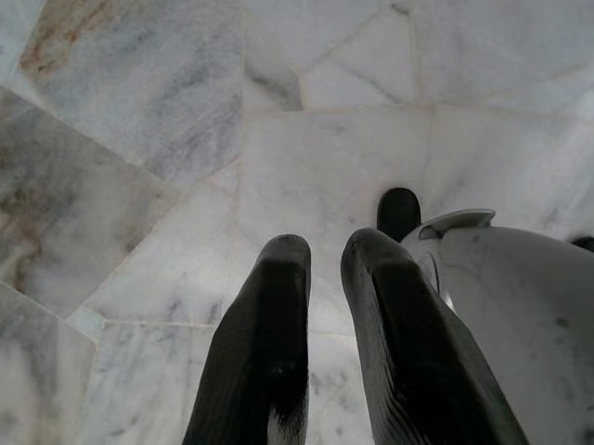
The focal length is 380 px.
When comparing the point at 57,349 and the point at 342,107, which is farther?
the point at 57,349

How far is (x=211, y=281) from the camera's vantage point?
683 millimetres

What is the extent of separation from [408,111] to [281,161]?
0.758 feet

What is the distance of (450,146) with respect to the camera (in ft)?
2.06

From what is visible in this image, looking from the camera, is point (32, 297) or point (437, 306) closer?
point (437, 306)

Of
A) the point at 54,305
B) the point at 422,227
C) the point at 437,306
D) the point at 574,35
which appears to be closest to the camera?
the point at 437,306

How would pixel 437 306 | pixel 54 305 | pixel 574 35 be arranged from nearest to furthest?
pixel 437 306 < pixel 574 35 < pixel 54 305

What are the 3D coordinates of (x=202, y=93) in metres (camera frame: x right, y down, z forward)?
(-0.170, -0.225, 0.659)

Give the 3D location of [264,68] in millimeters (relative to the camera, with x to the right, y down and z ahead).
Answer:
(-61, -264, 646)

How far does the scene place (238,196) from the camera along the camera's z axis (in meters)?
0.67

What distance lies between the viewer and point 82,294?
0.70 metres

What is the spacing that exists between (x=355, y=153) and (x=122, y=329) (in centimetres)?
54.0

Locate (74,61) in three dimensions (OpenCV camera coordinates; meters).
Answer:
(-0.409, -0.290, 0.678)

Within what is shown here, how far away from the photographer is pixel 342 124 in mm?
641

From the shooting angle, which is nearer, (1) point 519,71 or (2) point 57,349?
(1) point 519,71

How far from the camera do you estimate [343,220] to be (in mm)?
653

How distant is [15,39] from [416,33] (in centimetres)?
71.8

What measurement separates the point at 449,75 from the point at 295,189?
32.0 centimetres

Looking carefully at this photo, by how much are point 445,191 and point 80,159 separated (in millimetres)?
656

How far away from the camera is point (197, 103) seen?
662mm

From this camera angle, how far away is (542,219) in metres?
0.62

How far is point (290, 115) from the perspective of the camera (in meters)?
0.65

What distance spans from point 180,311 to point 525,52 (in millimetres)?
743
